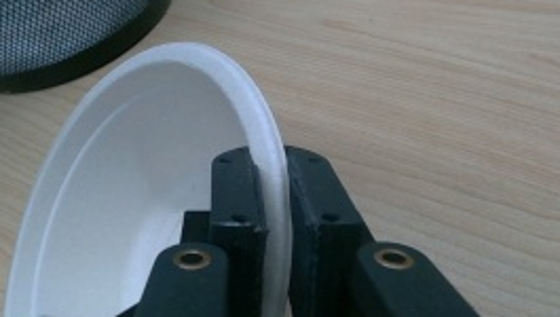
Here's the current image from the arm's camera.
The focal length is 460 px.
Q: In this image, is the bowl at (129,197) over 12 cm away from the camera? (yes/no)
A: Yes
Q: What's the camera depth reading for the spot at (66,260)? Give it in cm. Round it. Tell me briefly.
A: 18 cm from the camera.
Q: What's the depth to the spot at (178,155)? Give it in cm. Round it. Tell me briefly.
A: Maybe 18 cm.
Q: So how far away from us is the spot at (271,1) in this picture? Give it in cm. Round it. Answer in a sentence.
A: The camera is 32 cm from the spot at (271,1).
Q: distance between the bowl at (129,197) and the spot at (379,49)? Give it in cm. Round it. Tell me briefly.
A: roughly 17 cm
